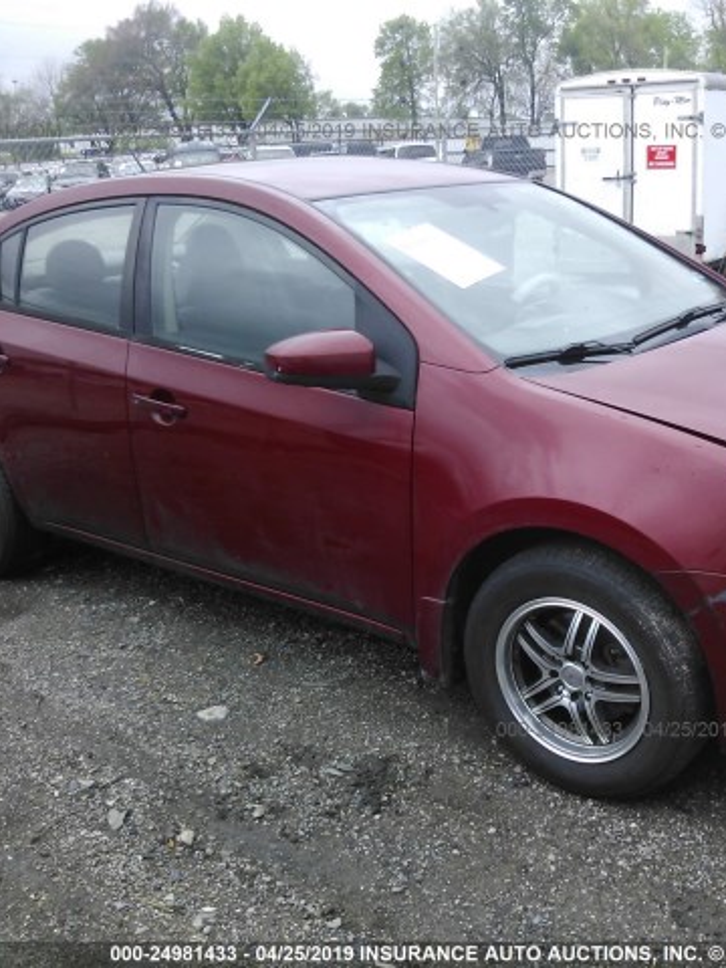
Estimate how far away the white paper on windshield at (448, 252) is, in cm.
349.0
